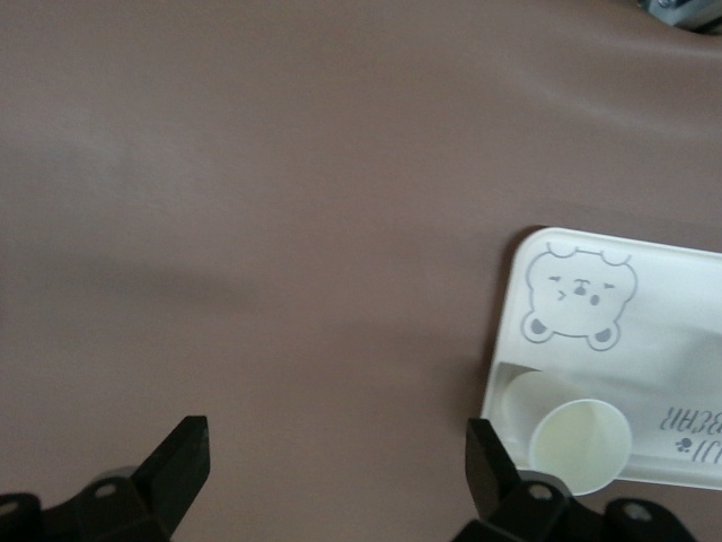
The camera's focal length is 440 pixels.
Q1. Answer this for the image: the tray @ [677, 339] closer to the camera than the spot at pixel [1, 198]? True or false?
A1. false

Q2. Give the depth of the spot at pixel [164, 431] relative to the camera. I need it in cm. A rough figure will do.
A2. about 38 centimetres

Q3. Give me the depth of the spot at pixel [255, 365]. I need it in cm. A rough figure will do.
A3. about 38 centimetres

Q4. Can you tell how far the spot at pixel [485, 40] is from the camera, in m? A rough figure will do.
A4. about 0.35 metres

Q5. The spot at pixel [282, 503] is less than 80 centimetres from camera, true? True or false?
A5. true

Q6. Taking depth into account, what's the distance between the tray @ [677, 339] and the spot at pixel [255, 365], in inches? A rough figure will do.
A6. about 15 inches

